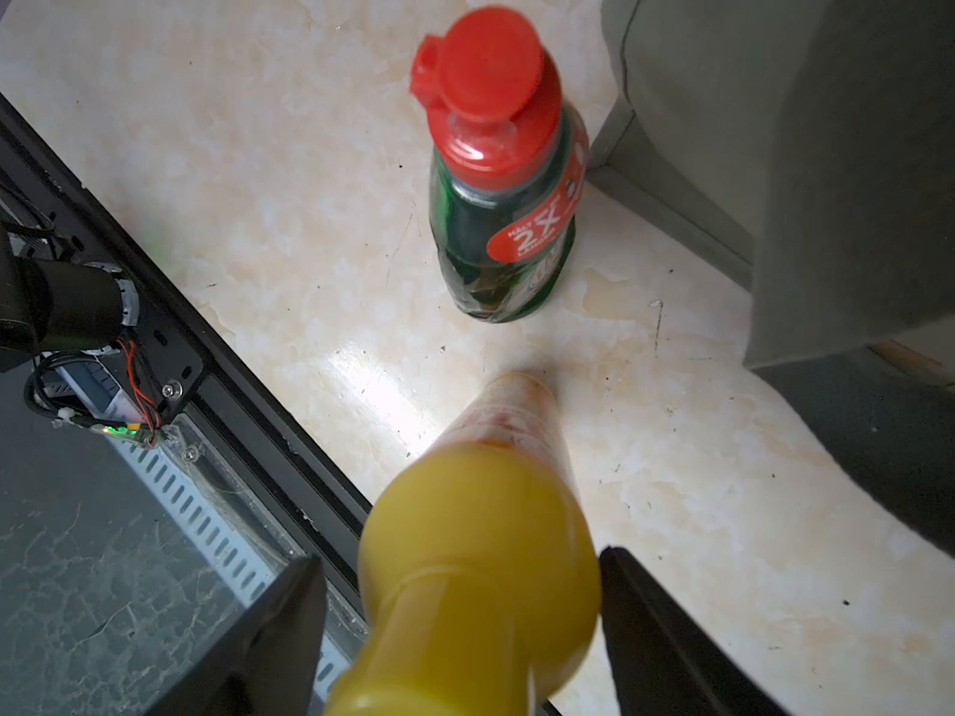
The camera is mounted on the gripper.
| the red cap vert. offset from the gripper axis, wrist cam (cm; count down as positive) | -10 |
| the red cap offset from the jaw tips along pointing direction (cm) | 3 |
| fingertips to the dark red-capped bottle at (x=509, y=136) (cm) | 9 |
| tool tip to the yellowish bottle at (x=477, y=554) (cm) | 3 |
